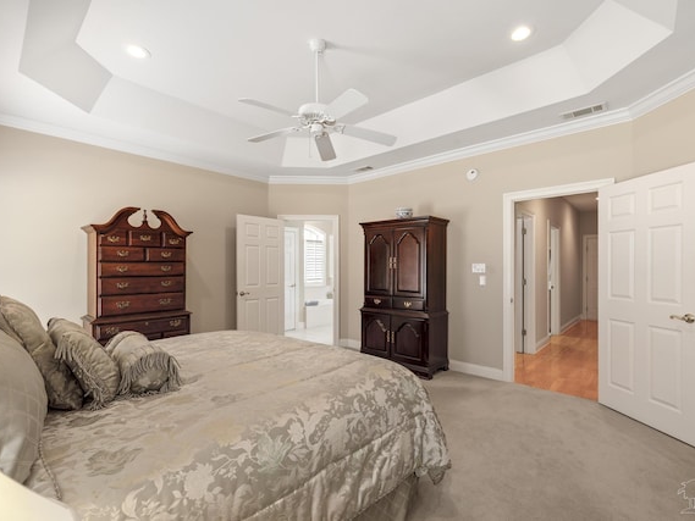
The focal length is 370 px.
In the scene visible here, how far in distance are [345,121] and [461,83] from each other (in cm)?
137

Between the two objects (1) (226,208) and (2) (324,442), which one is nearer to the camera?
(2) (324,442)

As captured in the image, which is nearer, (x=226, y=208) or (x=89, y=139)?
(x=89, y=139)

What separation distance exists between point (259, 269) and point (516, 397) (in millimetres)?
3354

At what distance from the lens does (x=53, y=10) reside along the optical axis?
2.32 metres

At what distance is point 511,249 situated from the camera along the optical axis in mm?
3947

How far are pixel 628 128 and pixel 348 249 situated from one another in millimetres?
3550

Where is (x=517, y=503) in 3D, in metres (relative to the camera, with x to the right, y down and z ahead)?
(0.92, 1.31, 1.96)

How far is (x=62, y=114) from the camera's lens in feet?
10.9

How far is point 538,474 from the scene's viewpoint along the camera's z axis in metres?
2.22

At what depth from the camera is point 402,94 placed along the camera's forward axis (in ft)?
11.9

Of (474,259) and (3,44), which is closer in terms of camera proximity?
(3,44)

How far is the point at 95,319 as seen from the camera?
3.39 meters

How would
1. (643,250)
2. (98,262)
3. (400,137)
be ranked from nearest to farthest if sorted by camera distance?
(643,250) < (98,262) < (400,137)

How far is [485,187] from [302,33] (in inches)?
99.9

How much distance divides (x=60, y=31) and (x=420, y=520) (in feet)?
12.4

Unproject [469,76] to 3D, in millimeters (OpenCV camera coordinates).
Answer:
(1105, -1662, 3284)

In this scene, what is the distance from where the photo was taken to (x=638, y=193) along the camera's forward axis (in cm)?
290

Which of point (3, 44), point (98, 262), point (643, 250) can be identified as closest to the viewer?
point (3, 44)

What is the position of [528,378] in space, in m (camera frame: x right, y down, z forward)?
(2.04, 1.33, 4.08)

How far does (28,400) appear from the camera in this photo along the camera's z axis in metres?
1.04

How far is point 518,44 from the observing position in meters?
2.79

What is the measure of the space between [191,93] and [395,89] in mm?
1971
